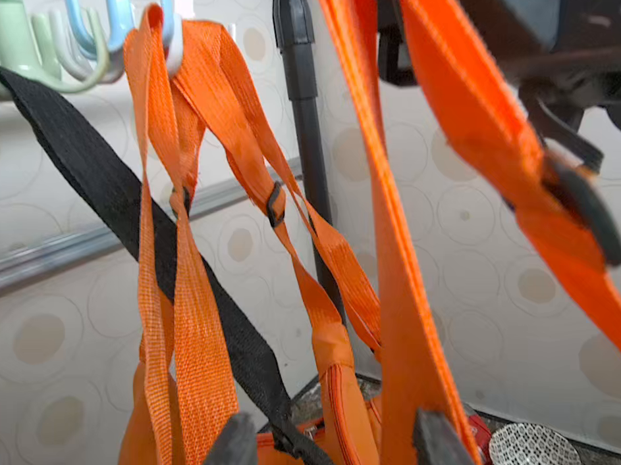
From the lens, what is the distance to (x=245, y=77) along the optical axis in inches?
11.70

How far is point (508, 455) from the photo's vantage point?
629mm

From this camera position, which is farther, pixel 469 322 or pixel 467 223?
pixel 469 322

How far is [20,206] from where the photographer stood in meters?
0.56

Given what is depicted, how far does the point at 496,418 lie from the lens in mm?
802

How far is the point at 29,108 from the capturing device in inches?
7.93

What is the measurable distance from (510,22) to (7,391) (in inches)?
26.08

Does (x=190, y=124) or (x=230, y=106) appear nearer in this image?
(x=190, y=124)

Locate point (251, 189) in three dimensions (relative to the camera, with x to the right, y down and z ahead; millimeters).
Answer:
(-37, -27, 290)

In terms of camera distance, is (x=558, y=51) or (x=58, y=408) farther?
(x=58, y=408)

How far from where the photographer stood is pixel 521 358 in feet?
2.61

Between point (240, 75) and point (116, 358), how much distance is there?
51.7cm

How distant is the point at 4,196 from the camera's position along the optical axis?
54.1 cm

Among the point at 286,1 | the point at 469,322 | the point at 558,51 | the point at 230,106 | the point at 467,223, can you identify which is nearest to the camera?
the point at 558,51

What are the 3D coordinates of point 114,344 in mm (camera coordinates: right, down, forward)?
(-278, 146, 668)

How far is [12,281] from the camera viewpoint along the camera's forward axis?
1.772ft

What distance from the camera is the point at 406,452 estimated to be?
10.7 centimetres

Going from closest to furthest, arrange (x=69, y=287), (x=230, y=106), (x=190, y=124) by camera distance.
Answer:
1. (x=190, y=124)
2. (x=230, y=106)
3. (x=69, y=287)

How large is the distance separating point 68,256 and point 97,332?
11.8 cm

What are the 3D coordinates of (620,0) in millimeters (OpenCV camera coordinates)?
(86, -61, 113)

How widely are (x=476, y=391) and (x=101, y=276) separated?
2.282 ft

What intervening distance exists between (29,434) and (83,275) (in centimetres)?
18.8

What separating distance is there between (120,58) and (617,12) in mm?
225
